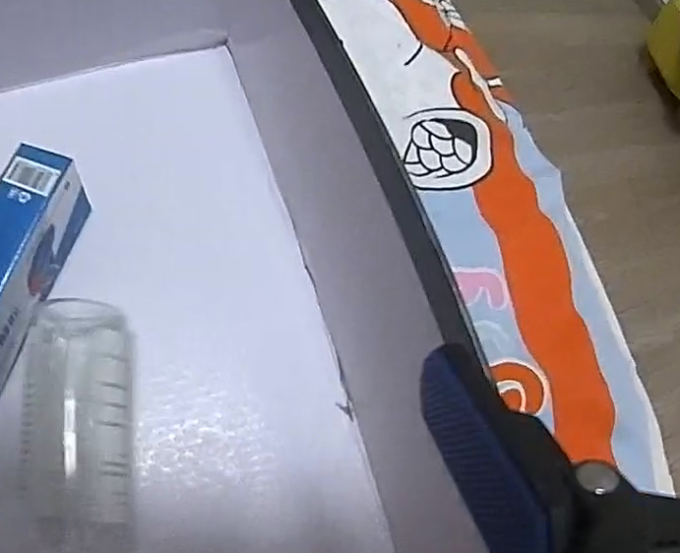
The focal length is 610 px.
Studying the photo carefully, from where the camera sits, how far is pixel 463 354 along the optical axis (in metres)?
0.117

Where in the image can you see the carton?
(3,274)

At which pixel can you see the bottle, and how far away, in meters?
[75, 453], 0.198 meters

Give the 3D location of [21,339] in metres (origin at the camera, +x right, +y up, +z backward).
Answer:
(-0.128, -0.029, -0.222)

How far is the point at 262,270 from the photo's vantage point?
0.268 m

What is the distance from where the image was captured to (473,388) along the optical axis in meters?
0.107

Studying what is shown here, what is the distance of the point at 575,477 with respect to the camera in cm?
8.4

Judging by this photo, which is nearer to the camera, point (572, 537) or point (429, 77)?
point (572, 537)

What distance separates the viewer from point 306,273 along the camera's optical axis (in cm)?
27.2

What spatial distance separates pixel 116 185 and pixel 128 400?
10.8 cm

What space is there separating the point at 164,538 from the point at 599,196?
1.093 m

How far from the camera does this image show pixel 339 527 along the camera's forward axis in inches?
9.18

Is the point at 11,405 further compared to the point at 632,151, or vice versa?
the point at 632,151

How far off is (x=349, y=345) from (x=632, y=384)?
19.9 cm

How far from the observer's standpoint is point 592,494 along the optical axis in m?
0.080

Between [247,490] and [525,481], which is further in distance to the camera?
[247,490]

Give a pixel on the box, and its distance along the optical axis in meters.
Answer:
(305,10), 0.192 meters

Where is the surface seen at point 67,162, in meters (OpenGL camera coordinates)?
(-0.107, 0.044, -0.217)

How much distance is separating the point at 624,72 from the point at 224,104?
1.326 m

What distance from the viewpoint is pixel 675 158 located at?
3.998 ft
